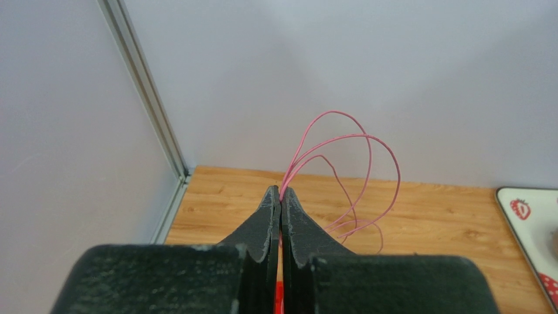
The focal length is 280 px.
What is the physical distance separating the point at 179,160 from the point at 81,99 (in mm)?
353

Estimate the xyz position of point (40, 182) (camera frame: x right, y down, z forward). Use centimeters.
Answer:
(-35.9, 3.5, 41.4)

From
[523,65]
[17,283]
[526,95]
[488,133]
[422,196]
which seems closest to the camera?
[17,283]

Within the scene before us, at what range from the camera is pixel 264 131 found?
0.712m

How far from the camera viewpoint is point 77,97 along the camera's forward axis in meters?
0.468

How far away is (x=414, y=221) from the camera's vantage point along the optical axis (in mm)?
709

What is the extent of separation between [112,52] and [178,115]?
20.1cm

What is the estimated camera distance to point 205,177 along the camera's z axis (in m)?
0.811

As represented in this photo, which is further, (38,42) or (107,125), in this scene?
(107,125)

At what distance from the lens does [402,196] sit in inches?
29.96

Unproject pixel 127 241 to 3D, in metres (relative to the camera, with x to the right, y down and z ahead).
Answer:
(-0.345, 0.182, 0.621)

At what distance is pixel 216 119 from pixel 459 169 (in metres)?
0.643

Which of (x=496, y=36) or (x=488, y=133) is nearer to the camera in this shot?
(x=496, y=36)

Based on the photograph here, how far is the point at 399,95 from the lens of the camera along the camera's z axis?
1.956ft

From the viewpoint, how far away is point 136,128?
2.073 feet

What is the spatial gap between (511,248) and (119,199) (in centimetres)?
89.0

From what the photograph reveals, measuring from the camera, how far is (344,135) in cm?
65.0

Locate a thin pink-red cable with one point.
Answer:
(369, 163)
